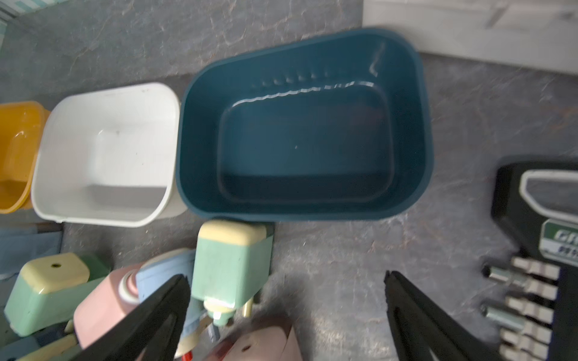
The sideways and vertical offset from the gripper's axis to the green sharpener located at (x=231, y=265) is 4.8cm to the left and 5.5cm down.
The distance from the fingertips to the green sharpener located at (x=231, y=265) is 9.5cm.
